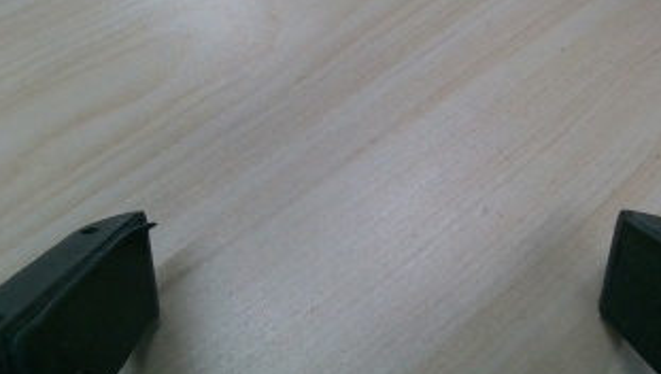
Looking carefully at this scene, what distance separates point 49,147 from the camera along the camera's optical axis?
0.117 m

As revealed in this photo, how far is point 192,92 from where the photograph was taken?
0.125m

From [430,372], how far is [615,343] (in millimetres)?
40

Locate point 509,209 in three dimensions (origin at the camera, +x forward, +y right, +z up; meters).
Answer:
(0.109, 0.042, -0.005)

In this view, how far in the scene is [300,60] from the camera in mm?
131

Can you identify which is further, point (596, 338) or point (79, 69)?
point (79, 69)

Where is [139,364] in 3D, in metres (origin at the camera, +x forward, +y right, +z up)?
(0.093, -0.039, -0.036)

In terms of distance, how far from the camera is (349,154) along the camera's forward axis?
11.6 centimetres

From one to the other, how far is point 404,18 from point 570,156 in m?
0.062

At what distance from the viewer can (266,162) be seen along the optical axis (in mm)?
115

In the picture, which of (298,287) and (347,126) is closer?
(298,287)

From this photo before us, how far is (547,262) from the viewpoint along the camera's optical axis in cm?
10.3

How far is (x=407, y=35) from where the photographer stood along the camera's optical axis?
13.5cm

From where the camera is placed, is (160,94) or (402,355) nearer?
(402,355)

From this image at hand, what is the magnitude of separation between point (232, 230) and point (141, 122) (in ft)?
0.134

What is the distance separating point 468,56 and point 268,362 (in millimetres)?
98

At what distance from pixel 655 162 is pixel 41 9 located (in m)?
0.179

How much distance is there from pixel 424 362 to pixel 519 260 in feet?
0.106

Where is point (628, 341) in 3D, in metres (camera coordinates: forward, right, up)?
(0.090, 0.059, -0.031)

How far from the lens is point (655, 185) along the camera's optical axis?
0.369 feet

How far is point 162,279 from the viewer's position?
101 mm
